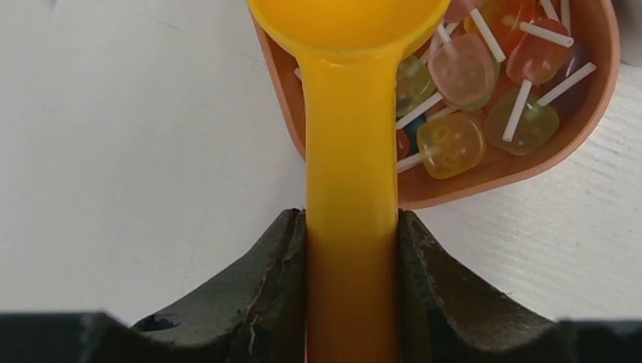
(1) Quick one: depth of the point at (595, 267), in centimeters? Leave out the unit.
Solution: 18.8
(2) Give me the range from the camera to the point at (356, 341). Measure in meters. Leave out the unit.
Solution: 0.116
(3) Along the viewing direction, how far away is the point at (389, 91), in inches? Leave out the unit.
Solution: 5.1
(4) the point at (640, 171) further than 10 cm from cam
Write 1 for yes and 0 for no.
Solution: 1
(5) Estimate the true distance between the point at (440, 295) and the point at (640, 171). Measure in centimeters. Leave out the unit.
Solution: 13.3
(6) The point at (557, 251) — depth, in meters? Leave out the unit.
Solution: 0.191
